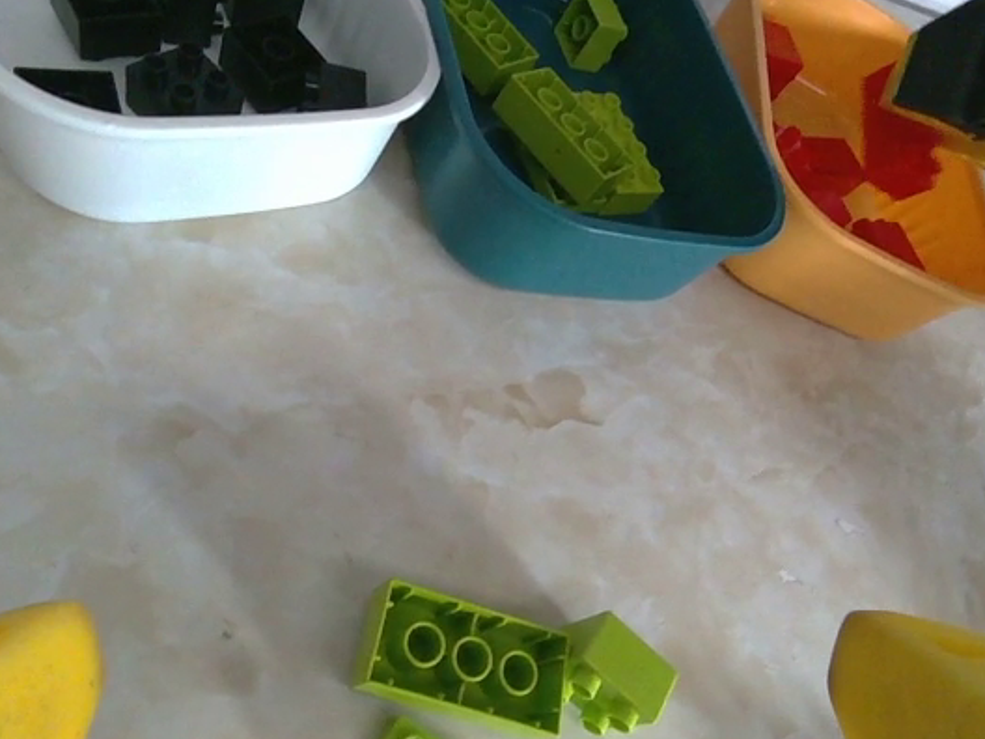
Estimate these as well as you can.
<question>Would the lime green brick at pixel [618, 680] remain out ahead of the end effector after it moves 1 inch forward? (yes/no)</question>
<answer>Yes</answer>
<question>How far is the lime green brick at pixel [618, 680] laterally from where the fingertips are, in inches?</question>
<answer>1.9 inches right</answer>
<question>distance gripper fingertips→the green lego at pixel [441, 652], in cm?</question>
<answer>13.5 centimeters</answer>
